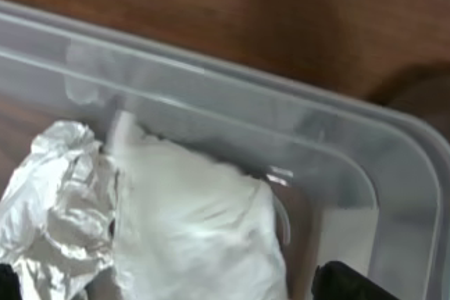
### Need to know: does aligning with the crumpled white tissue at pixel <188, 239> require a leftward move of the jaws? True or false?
False

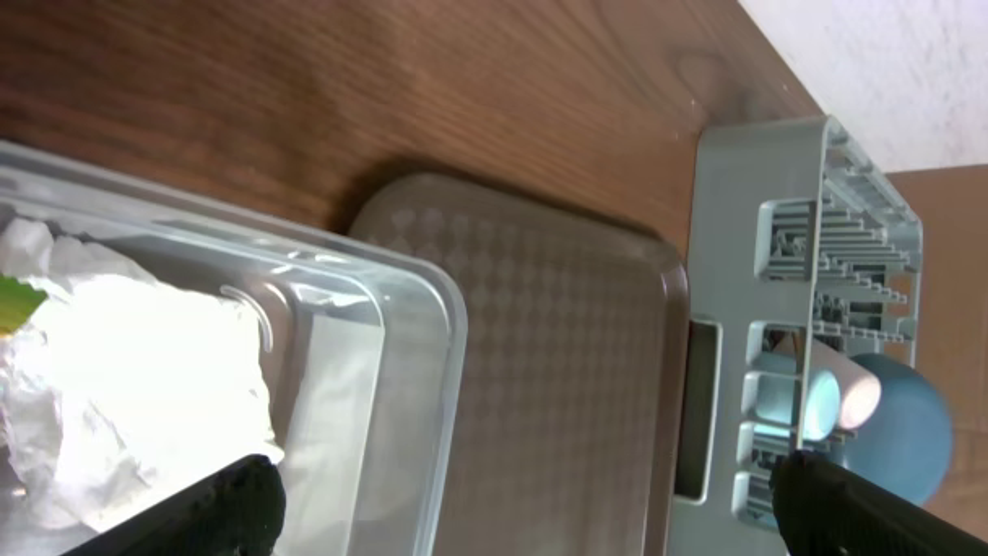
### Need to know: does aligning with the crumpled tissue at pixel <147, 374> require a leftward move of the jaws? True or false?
True

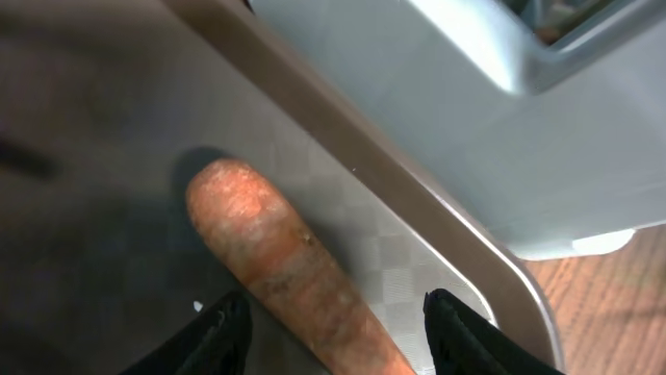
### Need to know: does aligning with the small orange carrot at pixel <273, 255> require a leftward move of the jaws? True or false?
True

